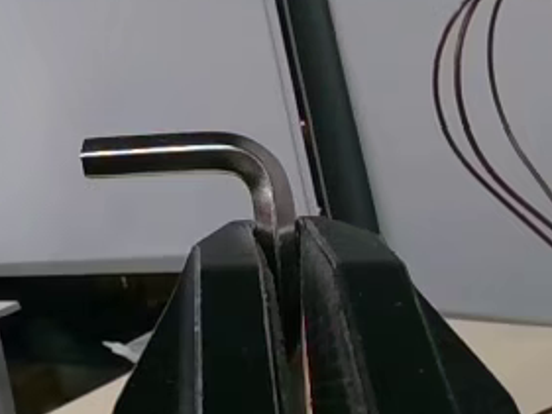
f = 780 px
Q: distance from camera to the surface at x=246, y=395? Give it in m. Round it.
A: It's 0.06m away.
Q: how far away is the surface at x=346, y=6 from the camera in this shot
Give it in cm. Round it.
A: 94cm, roughly.
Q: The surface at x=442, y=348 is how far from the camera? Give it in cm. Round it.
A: 7cm, roughly.
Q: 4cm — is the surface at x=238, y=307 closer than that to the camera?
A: No.
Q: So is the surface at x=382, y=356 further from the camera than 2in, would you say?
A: Yes.
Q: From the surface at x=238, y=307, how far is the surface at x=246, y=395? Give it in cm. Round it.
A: It's about 1cm.
